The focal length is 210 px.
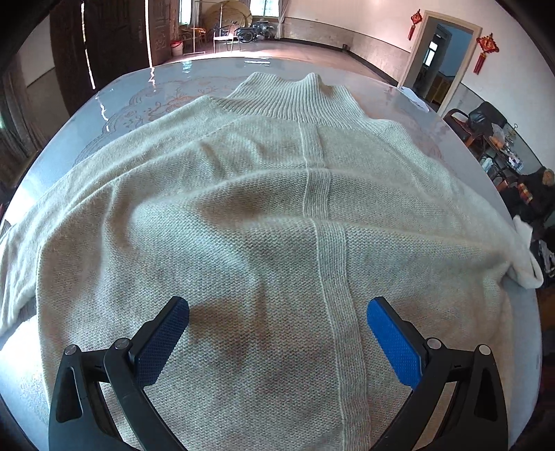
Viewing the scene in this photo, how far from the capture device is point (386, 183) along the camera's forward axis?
16.8 cm

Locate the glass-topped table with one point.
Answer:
(121, 104)

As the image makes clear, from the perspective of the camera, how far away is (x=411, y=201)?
0.541ft

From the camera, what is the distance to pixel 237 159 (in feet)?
0.514

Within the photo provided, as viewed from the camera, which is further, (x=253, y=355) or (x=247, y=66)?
(x=247, y=66)

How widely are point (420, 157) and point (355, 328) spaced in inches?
8.50

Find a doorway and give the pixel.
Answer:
(437,62)

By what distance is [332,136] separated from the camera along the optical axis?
192mm

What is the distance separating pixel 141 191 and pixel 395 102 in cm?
43.6

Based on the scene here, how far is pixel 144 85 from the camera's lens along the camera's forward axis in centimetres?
25.7

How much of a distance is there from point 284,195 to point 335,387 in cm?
12.0

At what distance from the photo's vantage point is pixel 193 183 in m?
0.140

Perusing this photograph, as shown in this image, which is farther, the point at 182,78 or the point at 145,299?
the point at 182,78

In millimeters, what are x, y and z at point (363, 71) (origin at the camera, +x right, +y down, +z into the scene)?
(1831, -3493, 3329)

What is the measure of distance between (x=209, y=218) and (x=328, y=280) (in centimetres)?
7.9

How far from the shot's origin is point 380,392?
0.279 feet

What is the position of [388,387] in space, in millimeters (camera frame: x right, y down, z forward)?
(63, 85, 87)

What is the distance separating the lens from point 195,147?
0.160 meters

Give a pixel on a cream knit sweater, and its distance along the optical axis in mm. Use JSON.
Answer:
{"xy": [278, 208], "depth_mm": 136}
